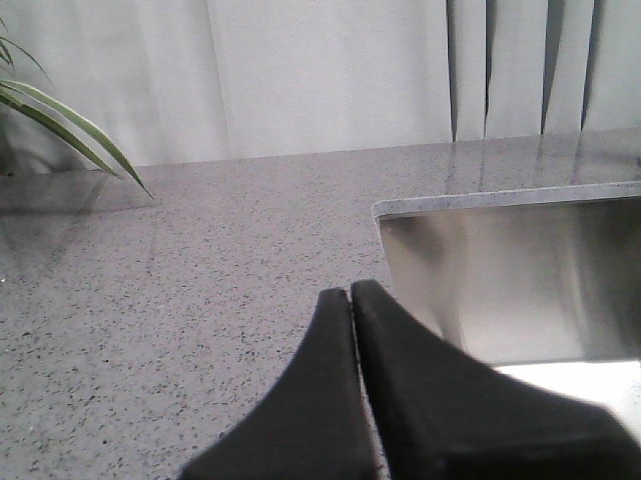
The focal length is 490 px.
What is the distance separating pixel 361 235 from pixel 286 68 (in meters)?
0.286

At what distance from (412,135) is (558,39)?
0.200m

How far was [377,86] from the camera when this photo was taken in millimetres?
604

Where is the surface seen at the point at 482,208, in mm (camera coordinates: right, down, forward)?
(158, -11, 451)

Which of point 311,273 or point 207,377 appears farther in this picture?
point 311,273

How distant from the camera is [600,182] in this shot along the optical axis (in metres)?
0.479

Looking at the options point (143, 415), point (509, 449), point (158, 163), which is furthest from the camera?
point (158, 163)

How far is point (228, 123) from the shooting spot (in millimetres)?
624

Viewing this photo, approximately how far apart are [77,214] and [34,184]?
0.148m

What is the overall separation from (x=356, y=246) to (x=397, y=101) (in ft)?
0.952

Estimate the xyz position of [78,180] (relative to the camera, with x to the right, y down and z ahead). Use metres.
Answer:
(-0.281, -0.050, 0.604)

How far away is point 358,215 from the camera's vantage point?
441 millimetres

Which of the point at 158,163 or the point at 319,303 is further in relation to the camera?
the point at 158,163

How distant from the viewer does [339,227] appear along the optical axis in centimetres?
41.8

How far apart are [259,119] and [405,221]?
0.857ft

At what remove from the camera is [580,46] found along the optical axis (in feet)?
1.901

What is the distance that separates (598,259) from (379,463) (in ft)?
1.281

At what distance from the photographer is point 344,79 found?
60.2cm

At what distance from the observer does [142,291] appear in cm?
34.6

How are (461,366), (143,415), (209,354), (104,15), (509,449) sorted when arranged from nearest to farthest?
1. (509,449)
2. (461,366)
3. (143,415)
4. (209,354)
5. (104,15)

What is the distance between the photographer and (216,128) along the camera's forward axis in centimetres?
62.7

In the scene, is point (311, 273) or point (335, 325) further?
point (311, 273)

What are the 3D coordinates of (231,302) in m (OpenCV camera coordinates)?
(-0.050, 0.053, 0.322)
